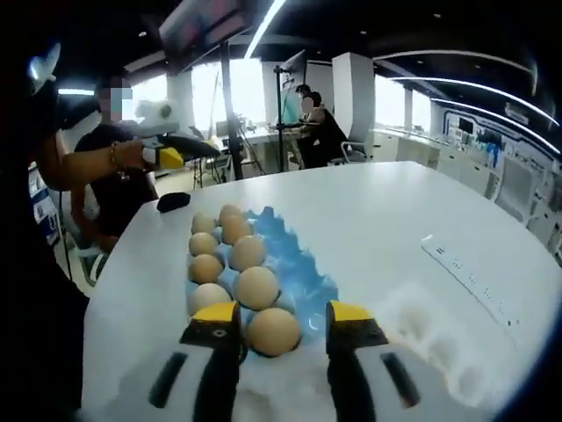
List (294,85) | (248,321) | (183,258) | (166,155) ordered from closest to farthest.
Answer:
1. (248,321)
2. (166,155)
3. (183,258)
4. (294,85)

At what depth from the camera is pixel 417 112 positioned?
170.34 inches

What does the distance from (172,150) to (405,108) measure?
22.290 feet

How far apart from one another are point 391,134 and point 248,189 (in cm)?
292.9

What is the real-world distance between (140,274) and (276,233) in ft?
0.760

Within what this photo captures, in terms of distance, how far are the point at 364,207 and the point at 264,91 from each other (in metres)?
4.295

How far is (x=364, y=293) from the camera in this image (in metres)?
0.189

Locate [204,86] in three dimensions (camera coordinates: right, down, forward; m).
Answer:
(-1.786, -2.920, 3.108)

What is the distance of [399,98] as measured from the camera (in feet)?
13.554

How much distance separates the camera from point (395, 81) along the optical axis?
12.592 feet

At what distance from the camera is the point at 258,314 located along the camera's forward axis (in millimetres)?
126

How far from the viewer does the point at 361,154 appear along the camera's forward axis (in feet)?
6.035

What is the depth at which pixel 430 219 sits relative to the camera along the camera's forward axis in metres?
0.308

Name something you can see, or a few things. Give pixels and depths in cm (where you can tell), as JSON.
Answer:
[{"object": "white tray", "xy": [430, 347]}, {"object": "blue egg tray", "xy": [303, 264], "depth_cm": 20.5}, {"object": "white power strip", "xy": [470, 274]}]

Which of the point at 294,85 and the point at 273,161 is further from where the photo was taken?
the point at 273,161

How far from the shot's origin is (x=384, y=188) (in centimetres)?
45.5

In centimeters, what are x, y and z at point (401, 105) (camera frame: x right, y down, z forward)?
(380.9, -356.9, 425.3)

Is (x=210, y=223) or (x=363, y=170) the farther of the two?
(x=363, y=170)
